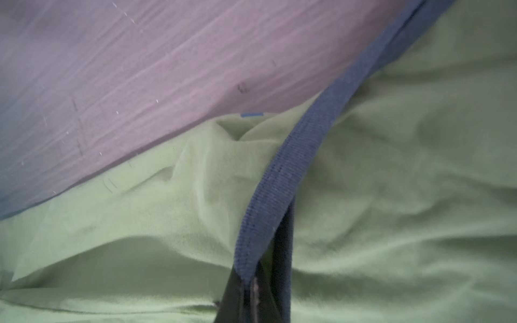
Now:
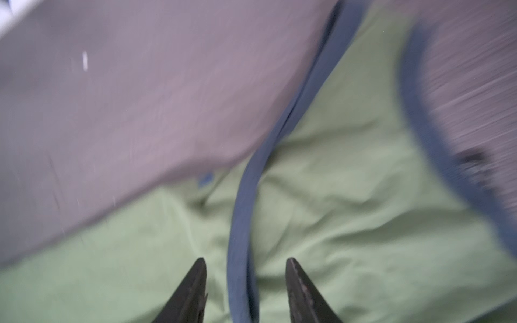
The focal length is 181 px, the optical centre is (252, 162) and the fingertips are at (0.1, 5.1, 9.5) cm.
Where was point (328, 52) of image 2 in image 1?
out of view
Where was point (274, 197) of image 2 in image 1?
[355, 162]
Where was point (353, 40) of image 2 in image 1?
out of view
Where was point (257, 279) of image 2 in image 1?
[303, 273]
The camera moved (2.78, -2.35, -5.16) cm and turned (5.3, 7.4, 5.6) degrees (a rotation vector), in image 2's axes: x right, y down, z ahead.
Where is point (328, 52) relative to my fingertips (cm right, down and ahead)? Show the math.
Match in image 1: out of view, so can't triangulate
Estimated depth ≈ 16.2 cm
Right of the camera ≈ 6.8 cm
Down from the camera ≈ -9.2 cm
From the fingertips = (right, down, depth) - fingertips = (6.8, -9.2, 16.2) - (0.1, 5.1, 9.5) = (6.7, -14.3, 6.7) cm
Between the fingers? no
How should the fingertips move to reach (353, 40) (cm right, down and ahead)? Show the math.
Match in image 1: out of view, so can't triangulate
Estimated depth ≈ 16.3 cm
Right of the camera ≈ 9.2 cm
Down from the camera ≈ -10.3 cm
From the fingertips = (right, down, depth) - fingertips = (9.2, -10.3, 16.3) - (0.1, 5.1, 9.5) = (9.1, -15.4, 6.8) cm
Between the fingers? no
